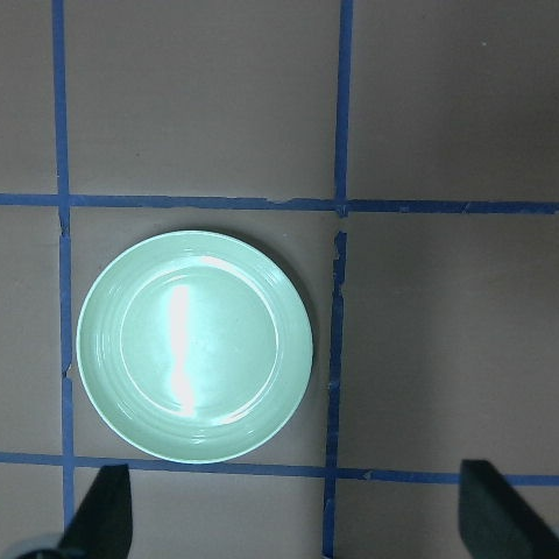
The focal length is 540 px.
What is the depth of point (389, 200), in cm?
46.0
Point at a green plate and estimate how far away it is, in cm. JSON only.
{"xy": [196, 342], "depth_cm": 48.1}
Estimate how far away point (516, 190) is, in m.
0.453
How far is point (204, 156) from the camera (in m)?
0.464
